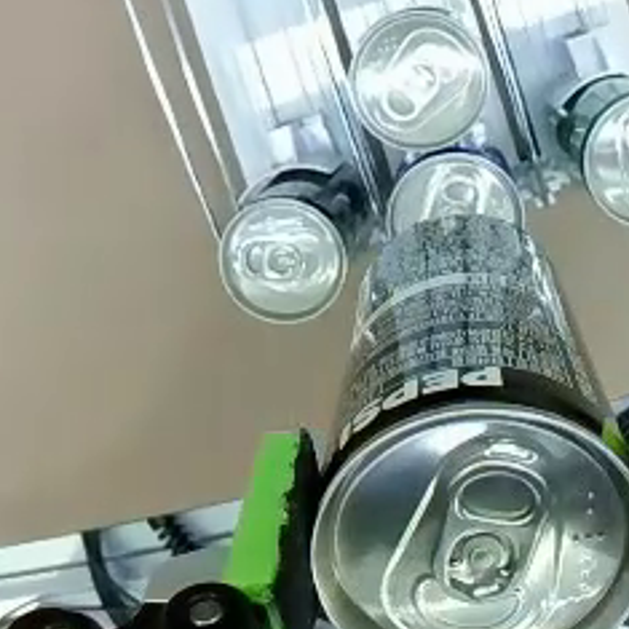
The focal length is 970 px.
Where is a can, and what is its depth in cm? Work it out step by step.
Location: (477, 547)
Edge pixels: (333, 449), (611, 449)
Size in pixels = 611 − 333 = 278 px
Physical size ≈ 3.9 cm
Distance = focal length × physical size / size in pixels = 970 × 3.9 / 278 = 13.6 cm
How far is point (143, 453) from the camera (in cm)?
54.5
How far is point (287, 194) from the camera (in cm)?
39.2
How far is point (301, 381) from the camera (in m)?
0.530
